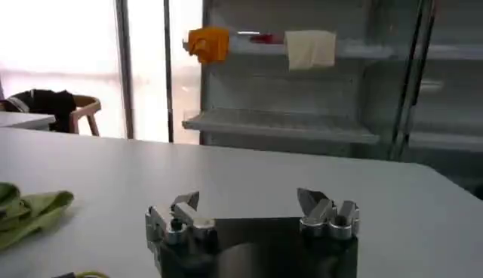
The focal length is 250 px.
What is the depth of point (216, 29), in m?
1.09
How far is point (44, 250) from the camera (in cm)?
26.3
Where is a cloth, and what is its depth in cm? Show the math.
Position in the image: (311, 44)
Endpoints: (287, 50), (335, 48)
Apparent span = √((335 − 287)² + (50 − 48)²) = 48 px
Physical span ≈ 19.4 cm
Depth = focal length × physical span ÷ apparent span = 250 × 19.4 ÷ 48 = 101.0 cm
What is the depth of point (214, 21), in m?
1.45
